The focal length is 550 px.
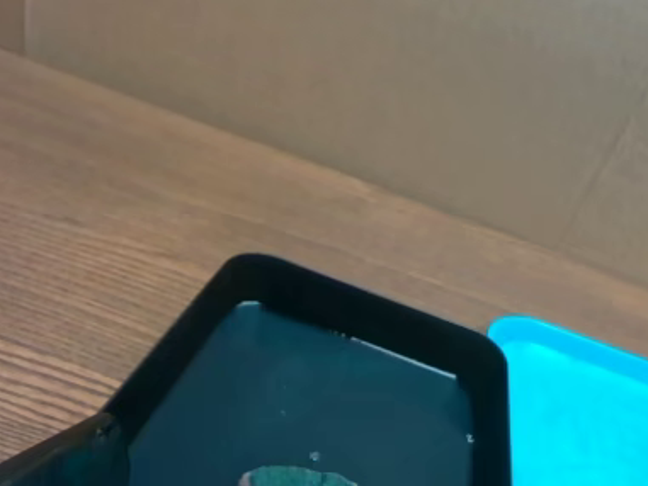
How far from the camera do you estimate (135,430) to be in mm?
275

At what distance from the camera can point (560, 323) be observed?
1.538 feet

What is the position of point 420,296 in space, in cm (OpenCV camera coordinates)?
(8.1, 4.4, 45.0)

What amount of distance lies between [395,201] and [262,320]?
10.74 inches

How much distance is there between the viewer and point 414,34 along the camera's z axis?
0.54 meters

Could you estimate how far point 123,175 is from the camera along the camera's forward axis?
0.49 meters

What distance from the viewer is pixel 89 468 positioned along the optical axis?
8.9cm

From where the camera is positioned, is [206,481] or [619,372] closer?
[206,481]

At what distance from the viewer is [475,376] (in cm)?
35.3

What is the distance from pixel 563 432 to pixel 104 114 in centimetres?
51.1

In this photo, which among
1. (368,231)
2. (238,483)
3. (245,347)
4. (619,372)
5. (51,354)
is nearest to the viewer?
(238,483)

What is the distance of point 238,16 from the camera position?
0.58 m

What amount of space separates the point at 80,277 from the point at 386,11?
0.37 meters

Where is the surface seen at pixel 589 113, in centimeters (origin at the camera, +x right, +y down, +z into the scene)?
(26.8, -13.2, 53.0)

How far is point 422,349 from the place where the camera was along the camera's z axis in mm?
365

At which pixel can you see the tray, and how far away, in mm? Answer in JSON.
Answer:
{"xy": [616, 437], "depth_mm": 354}

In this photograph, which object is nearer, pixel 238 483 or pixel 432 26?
pixel 238 483

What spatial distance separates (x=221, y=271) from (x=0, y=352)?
0.387ft
